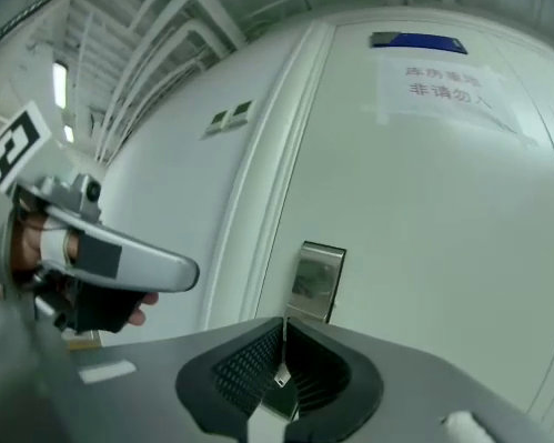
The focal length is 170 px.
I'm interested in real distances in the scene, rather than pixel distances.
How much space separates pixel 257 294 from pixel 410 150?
0.353 metres

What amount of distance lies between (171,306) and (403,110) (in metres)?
0.704

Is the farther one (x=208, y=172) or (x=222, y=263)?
(x=208, y=172)

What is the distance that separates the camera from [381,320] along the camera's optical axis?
0.177 metres

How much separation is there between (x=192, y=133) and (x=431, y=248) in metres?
0.794

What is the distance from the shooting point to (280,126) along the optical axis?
0.347 m

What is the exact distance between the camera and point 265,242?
0.297m

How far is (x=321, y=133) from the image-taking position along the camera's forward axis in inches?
12.06

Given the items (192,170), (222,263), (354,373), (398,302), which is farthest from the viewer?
(192,170)

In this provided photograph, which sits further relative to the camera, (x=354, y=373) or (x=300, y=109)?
(x=300, y=109)

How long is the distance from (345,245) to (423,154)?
0.192m

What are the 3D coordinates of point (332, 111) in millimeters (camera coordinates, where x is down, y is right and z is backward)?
(-230, 112, -308)

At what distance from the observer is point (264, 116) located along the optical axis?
0.365 metres

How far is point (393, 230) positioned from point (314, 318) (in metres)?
0.168

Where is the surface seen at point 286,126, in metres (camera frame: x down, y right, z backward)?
(-0.208, 0.020, -0.343)

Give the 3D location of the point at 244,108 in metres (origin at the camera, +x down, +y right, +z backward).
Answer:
(-0.340, -0.098, -0.456)

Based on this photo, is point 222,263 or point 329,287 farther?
point 222,263

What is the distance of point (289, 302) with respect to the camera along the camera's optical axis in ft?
0.799

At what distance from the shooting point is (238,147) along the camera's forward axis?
0.417 meters

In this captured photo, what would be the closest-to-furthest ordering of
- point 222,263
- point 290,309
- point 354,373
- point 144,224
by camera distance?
point 354,373 → point 290,309 → point 222,263 → point 144,224

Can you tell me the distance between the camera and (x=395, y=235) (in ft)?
0.652

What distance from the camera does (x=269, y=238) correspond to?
0.974 ft

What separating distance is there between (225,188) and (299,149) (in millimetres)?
191
